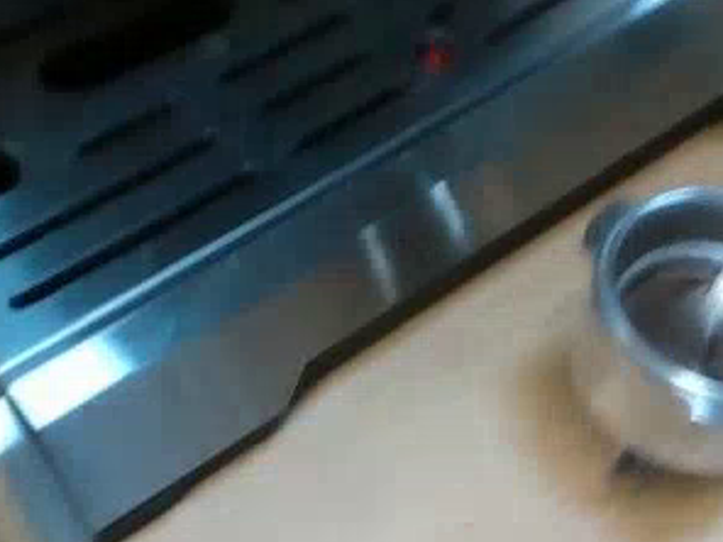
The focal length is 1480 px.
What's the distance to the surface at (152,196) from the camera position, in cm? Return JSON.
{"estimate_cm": 35.3}
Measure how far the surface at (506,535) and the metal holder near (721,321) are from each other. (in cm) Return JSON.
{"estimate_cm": 7.3}
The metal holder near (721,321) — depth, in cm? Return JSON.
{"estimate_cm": 33.9}
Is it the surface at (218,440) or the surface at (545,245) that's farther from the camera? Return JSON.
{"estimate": "surface at (545,245)"}
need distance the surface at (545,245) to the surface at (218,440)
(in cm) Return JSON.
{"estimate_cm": 11.8}
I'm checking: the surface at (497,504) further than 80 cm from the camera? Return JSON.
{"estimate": false}
